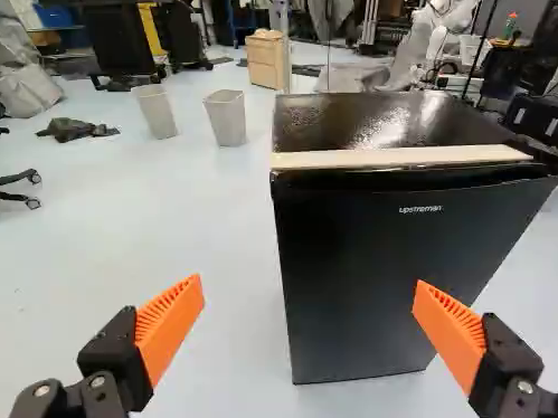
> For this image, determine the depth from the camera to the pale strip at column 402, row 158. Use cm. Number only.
41.2
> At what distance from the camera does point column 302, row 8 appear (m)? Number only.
6.938
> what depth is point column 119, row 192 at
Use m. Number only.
1.854
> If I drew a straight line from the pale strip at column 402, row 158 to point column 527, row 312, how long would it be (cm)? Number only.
110.9
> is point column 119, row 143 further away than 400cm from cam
no
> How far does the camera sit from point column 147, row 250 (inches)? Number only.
55.2
